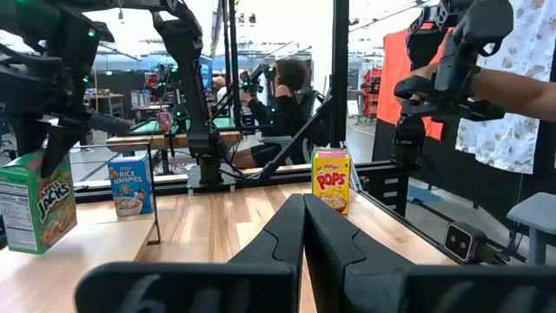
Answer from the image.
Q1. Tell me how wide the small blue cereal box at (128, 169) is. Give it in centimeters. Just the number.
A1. 7.0

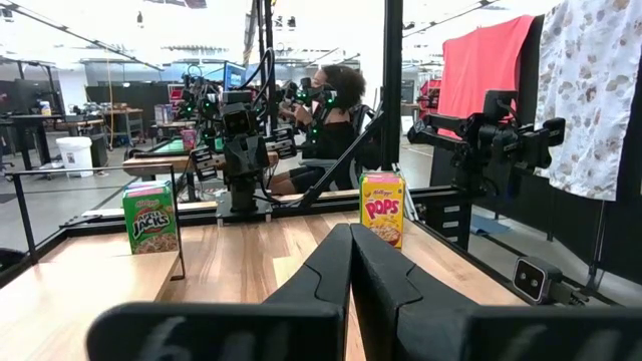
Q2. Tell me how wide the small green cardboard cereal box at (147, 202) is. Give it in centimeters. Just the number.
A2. 6.9

